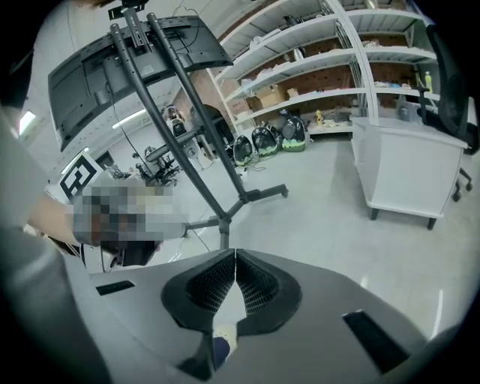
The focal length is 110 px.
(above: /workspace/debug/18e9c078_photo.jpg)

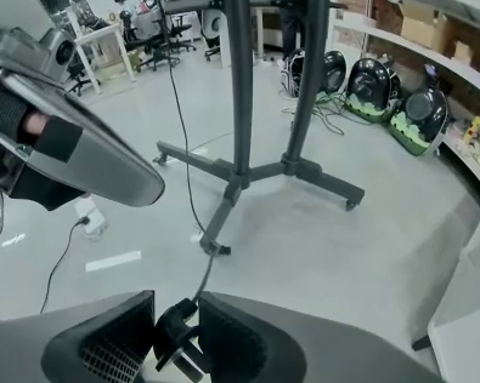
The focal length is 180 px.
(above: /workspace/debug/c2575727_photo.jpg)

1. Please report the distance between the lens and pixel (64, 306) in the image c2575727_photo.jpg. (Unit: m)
Depth: 0.376 m.
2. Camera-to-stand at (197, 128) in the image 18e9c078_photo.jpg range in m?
Its depth is about 0.546 m.
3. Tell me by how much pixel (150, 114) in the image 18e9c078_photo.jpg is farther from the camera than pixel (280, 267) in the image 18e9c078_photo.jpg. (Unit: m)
By about 0.294 m.
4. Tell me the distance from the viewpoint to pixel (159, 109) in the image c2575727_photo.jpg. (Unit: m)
1.299 m.
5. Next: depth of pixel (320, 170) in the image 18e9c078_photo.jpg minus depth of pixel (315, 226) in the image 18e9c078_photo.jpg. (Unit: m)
The gap is 0.330 m.
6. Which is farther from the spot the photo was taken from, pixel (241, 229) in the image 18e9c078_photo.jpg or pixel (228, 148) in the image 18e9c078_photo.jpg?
The more distant is pixel (228, 148) in the image 18e9c078_photo.jpg.
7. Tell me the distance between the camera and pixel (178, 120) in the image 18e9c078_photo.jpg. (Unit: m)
Its depth is about 1.883 m.
